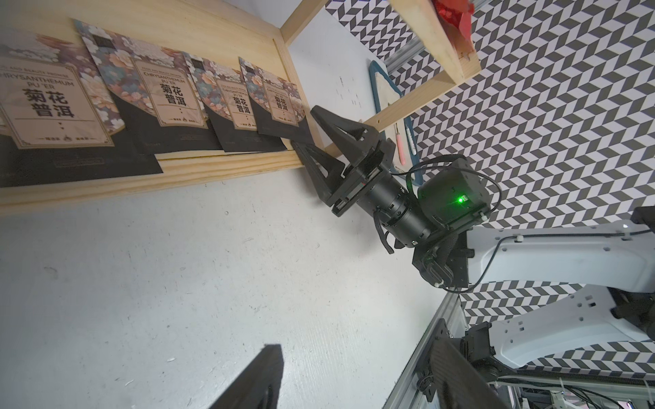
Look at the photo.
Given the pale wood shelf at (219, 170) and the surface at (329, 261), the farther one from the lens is the surface at (329, 261).
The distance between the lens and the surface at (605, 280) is 26.1 cm.
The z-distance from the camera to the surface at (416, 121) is 78.2 cm.
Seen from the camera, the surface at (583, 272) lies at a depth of 26.8 cm.
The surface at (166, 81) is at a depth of 20.1 cm.
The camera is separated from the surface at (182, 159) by 19.4 cm.
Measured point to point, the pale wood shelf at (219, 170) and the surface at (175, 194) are 4.1 cm apart.
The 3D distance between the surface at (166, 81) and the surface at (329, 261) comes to 25.4 cm.
